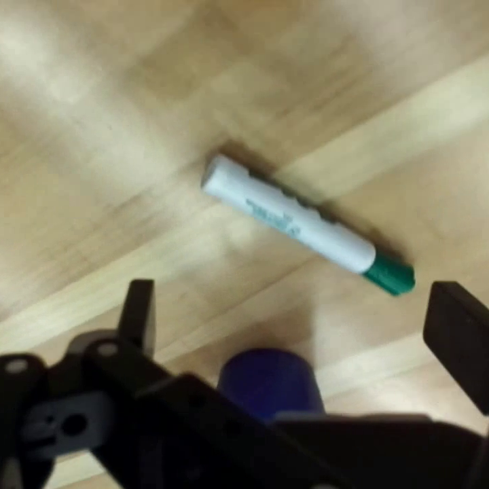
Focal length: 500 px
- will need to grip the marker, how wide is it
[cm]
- around 1.7 centimeters
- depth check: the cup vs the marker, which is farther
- the cup
